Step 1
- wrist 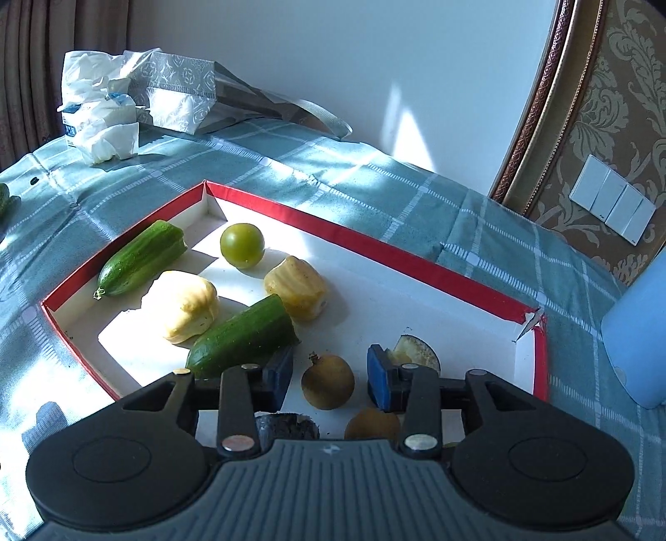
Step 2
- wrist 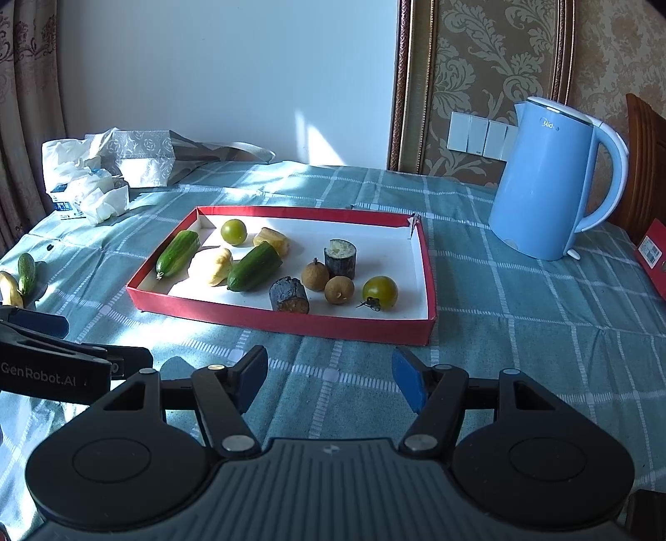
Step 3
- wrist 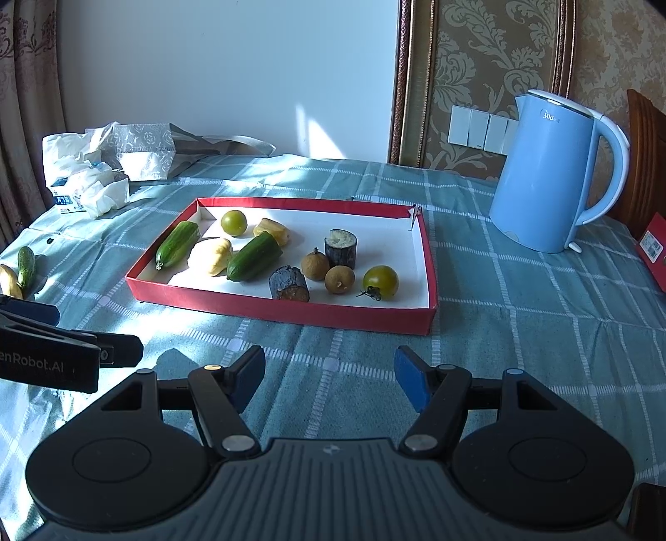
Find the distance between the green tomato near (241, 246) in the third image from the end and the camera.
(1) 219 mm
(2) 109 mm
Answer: 1
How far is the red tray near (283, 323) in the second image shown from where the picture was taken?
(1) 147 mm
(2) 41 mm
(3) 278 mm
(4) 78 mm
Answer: 3
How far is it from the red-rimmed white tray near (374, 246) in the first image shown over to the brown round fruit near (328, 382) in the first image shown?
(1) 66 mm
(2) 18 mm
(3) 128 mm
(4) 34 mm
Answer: 3
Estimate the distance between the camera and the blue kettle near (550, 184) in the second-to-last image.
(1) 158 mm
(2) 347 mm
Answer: 2
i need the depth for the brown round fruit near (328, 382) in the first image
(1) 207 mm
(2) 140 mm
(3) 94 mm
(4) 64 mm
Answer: 2
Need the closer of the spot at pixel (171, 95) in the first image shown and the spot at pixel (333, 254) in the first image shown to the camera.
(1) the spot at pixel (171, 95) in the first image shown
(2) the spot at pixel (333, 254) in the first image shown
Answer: 2
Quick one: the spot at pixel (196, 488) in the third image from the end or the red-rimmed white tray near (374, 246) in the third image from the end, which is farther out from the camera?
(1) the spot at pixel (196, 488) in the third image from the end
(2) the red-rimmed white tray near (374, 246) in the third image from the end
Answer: 2
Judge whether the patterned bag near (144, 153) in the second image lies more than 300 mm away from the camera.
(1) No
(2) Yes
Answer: 2
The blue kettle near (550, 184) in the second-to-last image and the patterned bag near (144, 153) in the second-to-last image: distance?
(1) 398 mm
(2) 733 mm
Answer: 2
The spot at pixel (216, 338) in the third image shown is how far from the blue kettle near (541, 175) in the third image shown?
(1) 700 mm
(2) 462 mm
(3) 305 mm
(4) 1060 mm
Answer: 2
